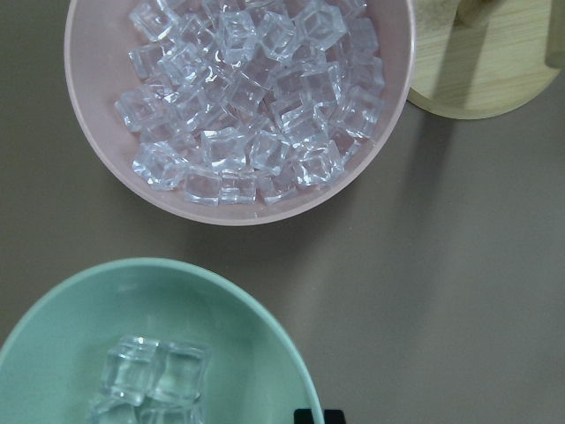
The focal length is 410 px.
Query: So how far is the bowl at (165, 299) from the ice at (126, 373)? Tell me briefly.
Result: roughly 3.6 centimeters
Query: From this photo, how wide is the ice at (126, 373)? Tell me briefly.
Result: About 2.0 centimeters.
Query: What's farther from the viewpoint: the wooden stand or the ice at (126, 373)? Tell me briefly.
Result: The wooden stand, I'd say.
